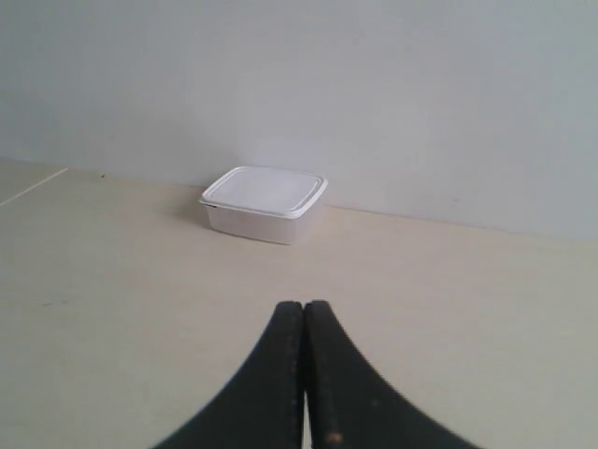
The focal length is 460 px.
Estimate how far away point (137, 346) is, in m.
0.557
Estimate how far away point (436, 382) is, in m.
0.476
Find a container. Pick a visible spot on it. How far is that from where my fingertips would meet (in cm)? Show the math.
Where the fingertips would meet: pixel (303, 335), depth ≈ 12.0 cm
Container: pixel (271, 205), depth ≈ 69.3 cm
Forward = object depth - fingertip depth = 69.3 - 12.0 = 57.3 cm
Right of the fingertips ≈ -4.1 cm
Down from the fingertips ≈ -3.5 cm
Total distance = sqrt(forward^2 + right^2 + down^2) = sqrt(57.3^2 + (-4.1)^2 + (-3.5)^2) = 57.6 cm
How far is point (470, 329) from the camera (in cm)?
53.2
